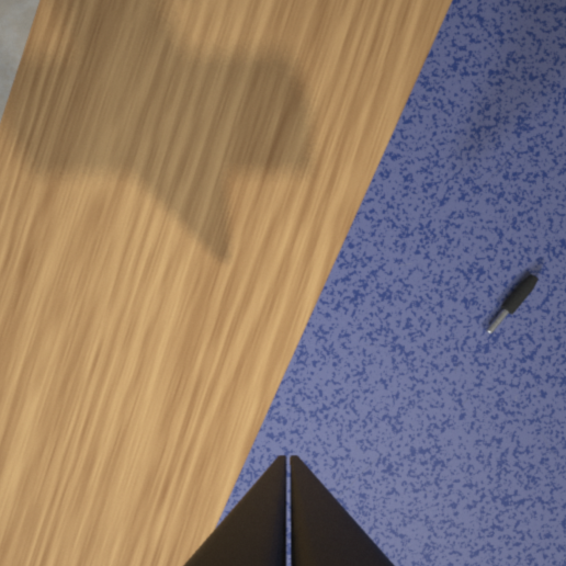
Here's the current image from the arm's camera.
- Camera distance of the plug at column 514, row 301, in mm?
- 242 millimeters
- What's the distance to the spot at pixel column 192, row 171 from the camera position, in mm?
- 254 millimeters
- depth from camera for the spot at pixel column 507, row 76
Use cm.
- 25.2 centimeters
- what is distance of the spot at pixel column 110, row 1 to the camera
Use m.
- 0.255 meters
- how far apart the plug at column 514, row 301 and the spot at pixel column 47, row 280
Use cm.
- 29.5 centimeters
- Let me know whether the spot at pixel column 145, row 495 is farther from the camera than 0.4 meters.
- nope
